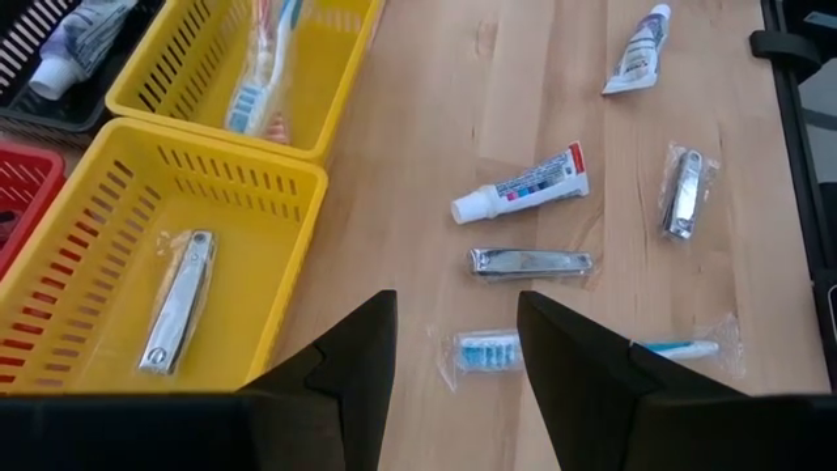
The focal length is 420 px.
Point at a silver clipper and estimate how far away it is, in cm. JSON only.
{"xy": [161, 353], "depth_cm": 20.8}
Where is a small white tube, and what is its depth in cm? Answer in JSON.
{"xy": [553, 181], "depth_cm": 27.1}
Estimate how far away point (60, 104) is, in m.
0.26
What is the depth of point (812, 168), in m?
0.32
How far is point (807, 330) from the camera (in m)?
0.28
